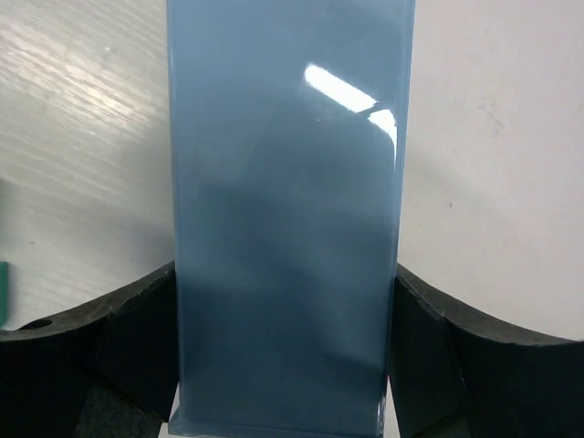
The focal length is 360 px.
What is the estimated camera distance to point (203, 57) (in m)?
0.101

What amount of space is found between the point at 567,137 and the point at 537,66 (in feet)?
0.199

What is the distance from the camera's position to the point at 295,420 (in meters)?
0.115

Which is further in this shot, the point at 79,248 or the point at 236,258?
the point at 79,248

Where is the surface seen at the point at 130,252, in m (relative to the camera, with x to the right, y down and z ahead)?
(-0.084, 0.018, 0.175)

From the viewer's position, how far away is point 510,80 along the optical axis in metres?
0.232

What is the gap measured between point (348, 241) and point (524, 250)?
0.222 metres

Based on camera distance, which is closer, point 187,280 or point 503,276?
point 187,280

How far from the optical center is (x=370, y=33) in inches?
3.92

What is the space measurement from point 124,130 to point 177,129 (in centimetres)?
7.7

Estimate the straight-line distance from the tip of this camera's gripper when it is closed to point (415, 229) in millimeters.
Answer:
114

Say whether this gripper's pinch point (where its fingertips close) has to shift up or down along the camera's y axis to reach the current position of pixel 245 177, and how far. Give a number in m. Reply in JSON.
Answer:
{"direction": "up", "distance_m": 0.030}

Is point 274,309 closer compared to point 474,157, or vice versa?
point 274,309

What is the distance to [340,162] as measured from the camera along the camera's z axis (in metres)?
0.104

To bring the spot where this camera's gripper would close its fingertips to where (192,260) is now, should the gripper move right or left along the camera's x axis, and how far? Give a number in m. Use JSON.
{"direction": "left", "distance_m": 0.027}

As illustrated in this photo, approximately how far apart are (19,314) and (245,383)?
123 mm

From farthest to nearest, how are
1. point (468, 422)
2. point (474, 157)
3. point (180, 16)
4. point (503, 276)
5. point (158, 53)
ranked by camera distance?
1. point (503, 276)
2. point (474, 157)
3. point (158, 53)
4. point (180, 16)
5. point (468, 422)

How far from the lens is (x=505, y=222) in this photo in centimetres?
25.5

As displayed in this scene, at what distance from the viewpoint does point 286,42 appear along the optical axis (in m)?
0.100

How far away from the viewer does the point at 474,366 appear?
63 millimetres

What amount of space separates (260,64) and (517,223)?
0.237 metres

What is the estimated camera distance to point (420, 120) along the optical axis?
0.706 ft

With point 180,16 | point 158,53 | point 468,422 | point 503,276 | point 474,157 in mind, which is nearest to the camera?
point 468,422

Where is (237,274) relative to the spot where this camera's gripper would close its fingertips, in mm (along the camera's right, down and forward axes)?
(-13, -1, -40)

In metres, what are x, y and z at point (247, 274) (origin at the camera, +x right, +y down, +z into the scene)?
(-0.016, 0.018, 0.109)

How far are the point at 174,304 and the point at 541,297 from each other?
0.290m

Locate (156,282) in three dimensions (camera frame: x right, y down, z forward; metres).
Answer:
(-0.043, 0.020, 0.108)
